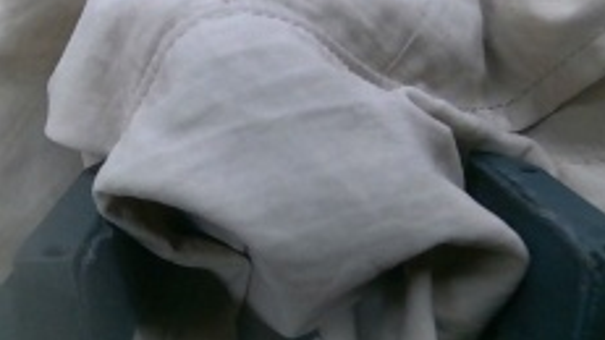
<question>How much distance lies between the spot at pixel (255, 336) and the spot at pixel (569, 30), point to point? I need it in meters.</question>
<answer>0.075</answer>
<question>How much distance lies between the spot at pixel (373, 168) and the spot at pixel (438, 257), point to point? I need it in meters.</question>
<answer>0.018</answer>
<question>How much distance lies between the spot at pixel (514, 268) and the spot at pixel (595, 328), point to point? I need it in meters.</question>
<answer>0.013</answer>
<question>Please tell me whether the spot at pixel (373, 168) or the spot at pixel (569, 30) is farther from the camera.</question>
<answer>spot at pixel (569, 30)</answer>
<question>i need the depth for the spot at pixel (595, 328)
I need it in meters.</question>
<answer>0.076</answer>
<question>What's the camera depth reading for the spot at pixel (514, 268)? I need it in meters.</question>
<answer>0.085</answer>
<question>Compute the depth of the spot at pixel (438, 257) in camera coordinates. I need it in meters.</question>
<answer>0.087</answer>
